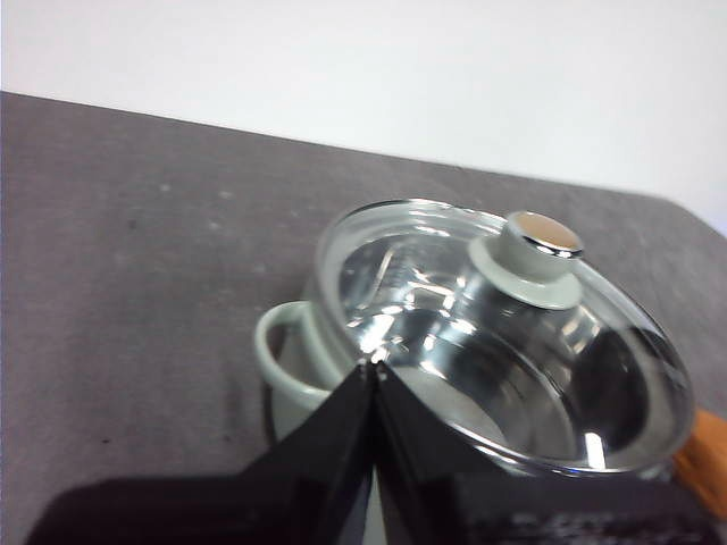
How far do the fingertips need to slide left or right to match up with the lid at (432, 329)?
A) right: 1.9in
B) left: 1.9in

A)

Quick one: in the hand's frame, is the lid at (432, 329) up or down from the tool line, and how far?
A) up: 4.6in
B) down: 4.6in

B)

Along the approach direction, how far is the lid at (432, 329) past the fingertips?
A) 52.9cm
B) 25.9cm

B)

